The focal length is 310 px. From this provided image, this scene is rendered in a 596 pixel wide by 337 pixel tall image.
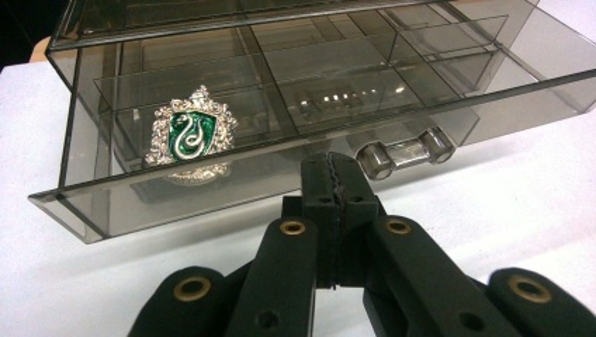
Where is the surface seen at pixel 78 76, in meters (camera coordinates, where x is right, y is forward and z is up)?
(-0.088, 0.122, 0.037)

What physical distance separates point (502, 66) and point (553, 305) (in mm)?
178

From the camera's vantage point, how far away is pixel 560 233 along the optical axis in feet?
0.608

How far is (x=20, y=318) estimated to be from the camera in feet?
0.492

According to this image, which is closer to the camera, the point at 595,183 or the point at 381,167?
the point at 381,167

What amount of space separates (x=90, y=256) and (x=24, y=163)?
0.321 feet

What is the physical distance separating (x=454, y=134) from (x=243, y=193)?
0.092m

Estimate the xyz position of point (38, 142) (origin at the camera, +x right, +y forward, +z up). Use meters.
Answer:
(-0.190, 0.222, 0.019)

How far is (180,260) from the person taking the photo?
6.70 inches

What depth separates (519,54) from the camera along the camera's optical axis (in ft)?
0.568

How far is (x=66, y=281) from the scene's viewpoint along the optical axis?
16.1 centimetres

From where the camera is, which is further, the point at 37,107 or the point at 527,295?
the point at 37,107

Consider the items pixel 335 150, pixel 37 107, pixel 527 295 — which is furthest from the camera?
pixel 37 107

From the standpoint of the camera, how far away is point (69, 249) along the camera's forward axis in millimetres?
172

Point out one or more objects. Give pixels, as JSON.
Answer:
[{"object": "smoky drawer box", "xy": [436, 84]}, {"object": "green crest badge", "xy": [191, 134]}, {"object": "clear cylindrical drawer handle", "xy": [406, 150]}]

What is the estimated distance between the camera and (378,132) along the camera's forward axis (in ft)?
0.335

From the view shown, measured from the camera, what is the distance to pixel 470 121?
0.121m

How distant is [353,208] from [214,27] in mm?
94
